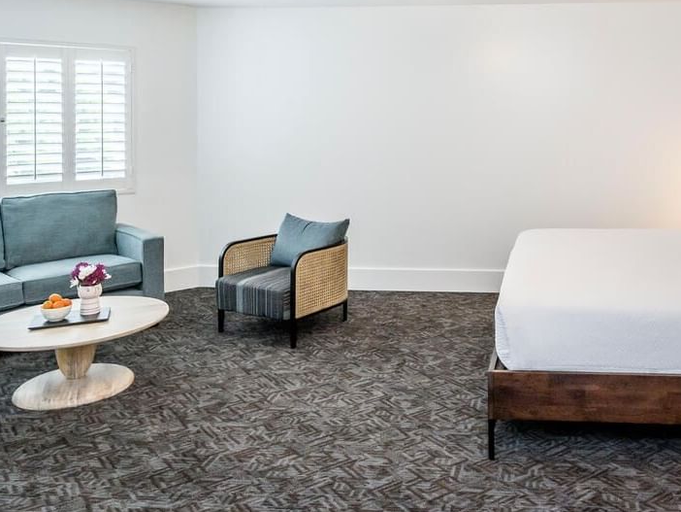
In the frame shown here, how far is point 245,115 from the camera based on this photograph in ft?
22.5

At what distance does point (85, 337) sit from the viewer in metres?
3.92

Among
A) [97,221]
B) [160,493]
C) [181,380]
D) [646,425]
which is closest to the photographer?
[160,493]

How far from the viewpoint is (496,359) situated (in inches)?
140

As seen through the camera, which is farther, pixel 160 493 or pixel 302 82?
pixel 302 82

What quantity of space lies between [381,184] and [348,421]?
338 centimetres

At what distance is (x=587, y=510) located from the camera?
295cm

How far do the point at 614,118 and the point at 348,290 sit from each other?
292 cm

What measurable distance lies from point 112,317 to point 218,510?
174 cm

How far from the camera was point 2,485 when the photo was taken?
10.3ft

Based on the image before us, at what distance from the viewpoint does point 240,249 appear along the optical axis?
568 cm

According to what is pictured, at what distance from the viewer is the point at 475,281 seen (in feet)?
22.5

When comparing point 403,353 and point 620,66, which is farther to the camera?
point 620,66

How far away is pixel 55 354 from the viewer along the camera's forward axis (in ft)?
15.0

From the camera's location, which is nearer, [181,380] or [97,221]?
[181,380]

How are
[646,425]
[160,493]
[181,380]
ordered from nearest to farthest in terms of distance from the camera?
[160,493], [646,425], [181,380]

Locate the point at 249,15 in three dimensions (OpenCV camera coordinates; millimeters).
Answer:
(-864, -2293, 6671)

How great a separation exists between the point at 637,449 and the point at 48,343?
304 centimetres

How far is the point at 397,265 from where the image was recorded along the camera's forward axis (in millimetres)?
6953

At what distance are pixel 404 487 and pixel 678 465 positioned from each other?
129cm

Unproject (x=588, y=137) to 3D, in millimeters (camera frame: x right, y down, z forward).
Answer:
(2293, -1097, 6546)

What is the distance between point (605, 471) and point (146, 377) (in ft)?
8.89

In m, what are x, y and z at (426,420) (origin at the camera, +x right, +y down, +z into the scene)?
(0.46, 0.88, 3.87)
